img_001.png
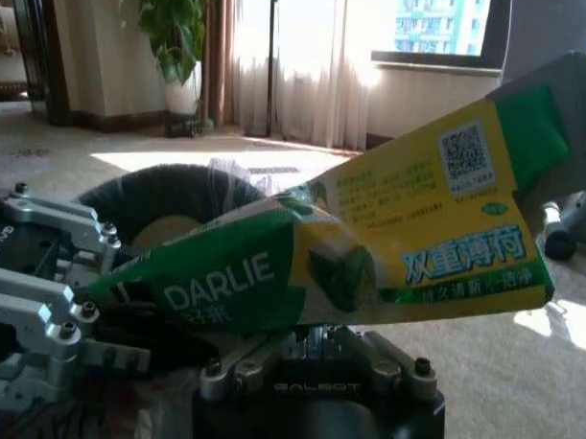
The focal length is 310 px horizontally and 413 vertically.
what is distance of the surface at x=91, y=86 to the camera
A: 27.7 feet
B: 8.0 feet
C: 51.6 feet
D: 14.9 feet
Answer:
B
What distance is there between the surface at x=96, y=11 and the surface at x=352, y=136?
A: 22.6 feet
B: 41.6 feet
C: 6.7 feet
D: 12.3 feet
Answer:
C
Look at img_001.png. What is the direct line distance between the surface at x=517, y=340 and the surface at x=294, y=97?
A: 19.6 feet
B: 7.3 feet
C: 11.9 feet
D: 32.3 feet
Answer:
B
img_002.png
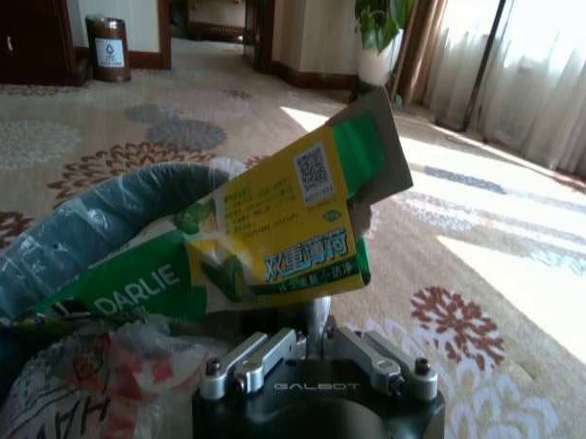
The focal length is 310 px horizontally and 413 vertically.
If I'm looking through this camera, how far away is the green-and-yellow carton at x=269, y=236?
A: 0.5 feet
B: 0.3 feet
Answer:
A
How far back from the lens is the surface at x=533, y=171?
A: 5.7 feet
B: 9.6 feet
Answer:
A
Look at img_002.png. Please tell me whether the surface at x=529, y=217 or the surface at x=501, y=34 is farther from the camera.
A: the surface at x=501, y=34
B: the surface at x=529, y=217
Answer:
A
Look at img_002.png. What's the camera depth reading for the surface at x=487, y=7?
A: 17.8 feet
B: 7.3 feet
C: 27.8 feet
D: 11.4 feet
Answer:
B
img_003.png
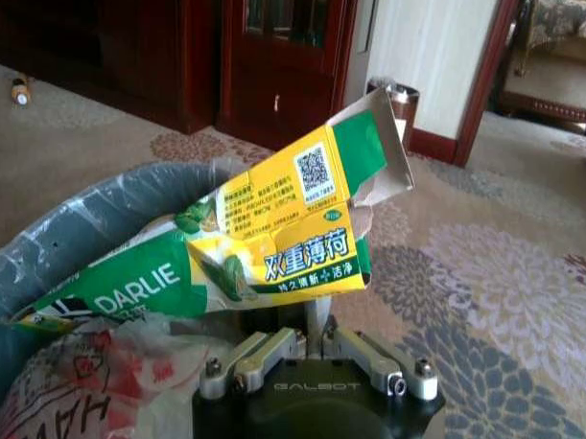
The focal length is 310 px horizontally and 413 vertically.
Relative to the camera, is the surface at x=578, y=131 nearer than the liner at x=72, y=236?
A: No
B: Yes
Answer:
A
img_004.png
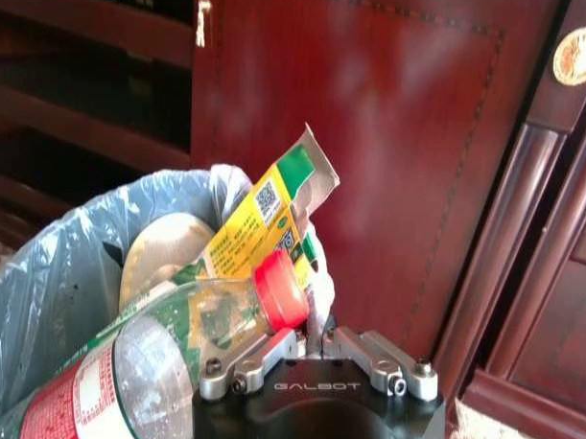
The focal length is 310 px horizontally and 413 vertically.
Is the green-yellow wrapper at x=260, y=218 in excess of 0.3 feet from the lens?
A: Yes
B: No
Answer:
A
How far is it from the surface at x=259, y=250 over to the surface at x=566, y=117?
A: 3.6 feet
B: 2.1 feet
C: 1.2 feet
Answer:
C
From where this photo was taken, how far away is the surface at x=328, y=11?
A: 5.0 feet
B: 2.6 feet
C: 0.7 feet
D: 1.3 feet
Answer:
D
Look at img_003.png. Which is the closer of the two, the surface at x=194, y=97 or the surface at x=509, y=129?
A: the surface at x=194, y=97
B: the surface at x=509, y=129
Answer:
A
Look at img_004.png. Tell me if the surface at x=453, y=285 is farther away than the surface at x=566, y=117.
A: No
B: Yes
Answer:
B
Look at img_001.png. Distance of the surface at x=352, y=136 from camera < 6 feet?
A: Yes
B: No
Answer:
B
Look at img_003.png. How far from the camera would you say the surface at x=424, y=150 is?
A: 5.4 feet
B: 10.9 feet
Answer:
A
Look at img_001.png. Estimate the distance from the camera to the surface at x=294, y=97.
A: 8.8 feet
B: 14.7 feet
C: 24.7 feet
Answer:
A
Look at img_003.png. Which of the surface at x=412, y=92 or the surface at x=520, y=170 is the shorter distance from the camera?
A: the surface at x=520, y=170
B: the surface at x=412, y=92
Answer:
B
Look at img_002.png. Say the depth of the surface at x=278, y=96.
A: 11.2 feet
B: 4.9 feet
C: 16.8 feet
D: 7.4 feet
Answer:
D
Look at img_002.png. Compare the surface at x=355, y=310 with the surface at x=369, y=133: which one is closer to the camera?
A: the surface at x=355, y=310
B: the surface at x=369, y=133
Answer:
B
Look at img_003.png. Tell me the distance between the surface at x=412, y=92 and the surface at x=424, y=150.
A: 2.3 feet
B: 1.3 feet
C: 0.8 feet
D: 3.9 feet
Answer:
B
